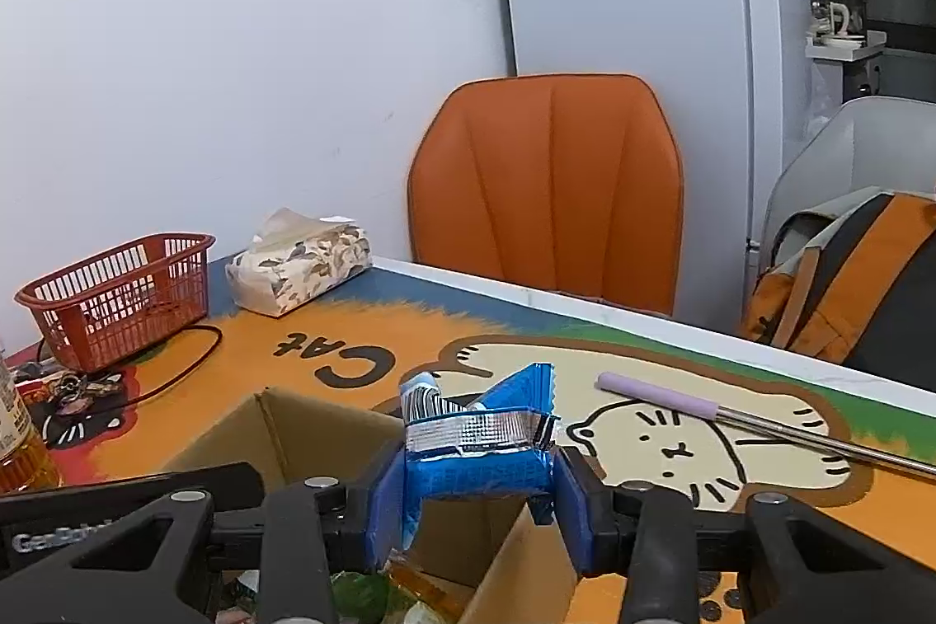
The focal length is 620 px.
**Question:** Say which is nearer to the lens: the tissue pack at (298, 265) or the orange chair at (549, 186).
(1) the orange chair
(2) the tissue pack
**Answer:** 2

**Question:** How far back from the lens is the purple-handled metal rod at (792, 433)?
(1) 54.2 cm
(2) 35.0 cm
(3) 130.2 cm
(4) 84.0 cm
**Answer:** 2

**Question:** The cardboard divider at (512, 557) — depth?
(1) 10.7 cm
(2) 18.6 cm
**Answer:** 2

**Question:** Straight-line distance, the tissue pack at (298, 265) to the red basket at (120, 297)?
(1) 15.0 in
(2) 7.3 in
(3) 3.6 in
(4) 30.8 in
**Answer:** 2

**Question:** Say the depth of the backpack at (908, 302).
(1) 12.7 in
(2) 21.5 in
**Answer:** 2

